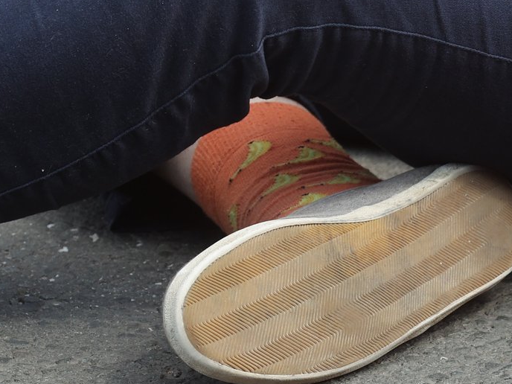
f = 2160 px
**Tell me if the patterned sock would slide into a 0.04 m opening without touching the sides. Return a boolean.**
False

